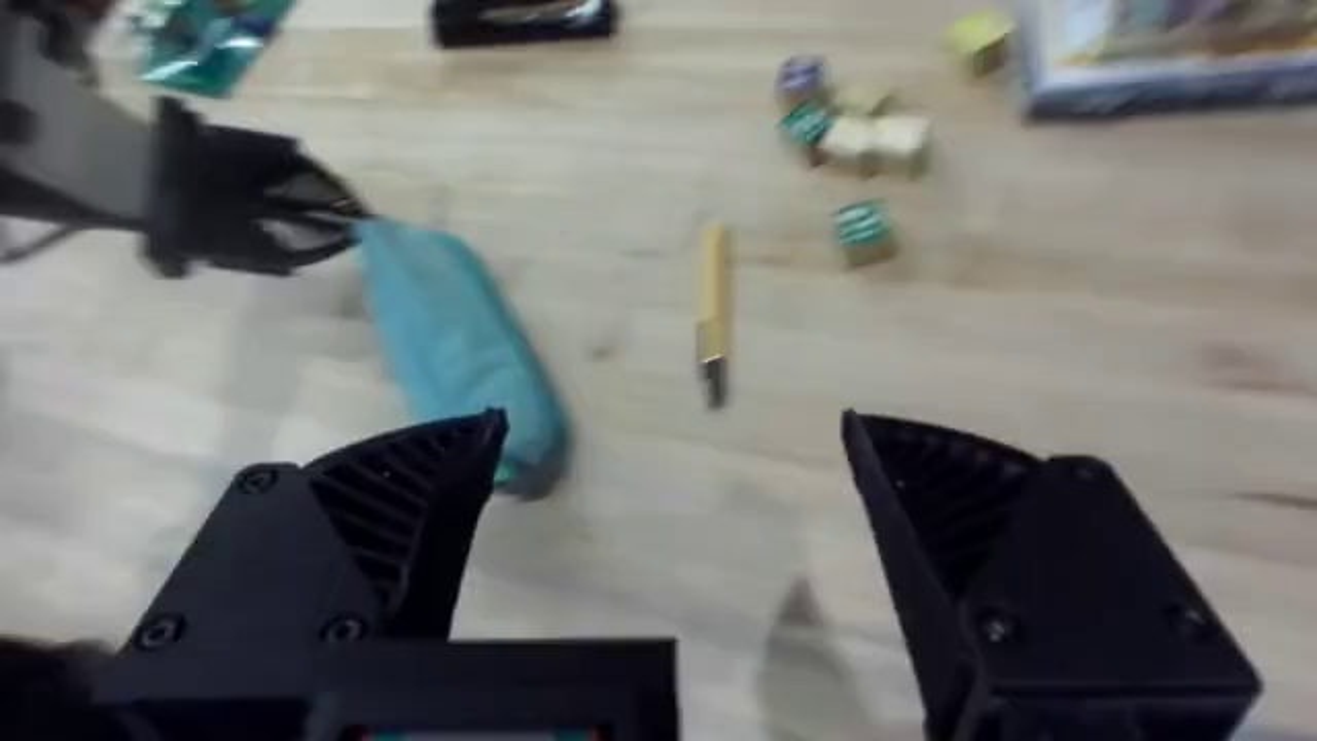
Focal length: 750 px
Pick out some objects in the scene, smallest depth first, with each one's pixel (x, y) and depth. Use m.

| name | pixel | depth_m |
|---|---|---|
| black plastic object | [227, 198] | 0.472 |
| small wooden cube | [865, 235] | 0.481 |
| teal plastic packet | [451, 344] | 0.484 |
| board game box | [1075, 58] | 0.485 |
| small wooden cube | [900, 143] | 0.503 |
| small wooden cube | [848, 143] | 0.514 |
| small wooden cube | [978, 40] | 0.520 |
| small wooden cube | [805, 126] | 0.529 |
| small wooden cube | [850, 99] | 0.530 |
| yellow pen | [715, 248] | 0.543 |
| small wooden cube | [801, 79] | 0.547 |
| teal plastic packet | [190, 46] | 0.847 |

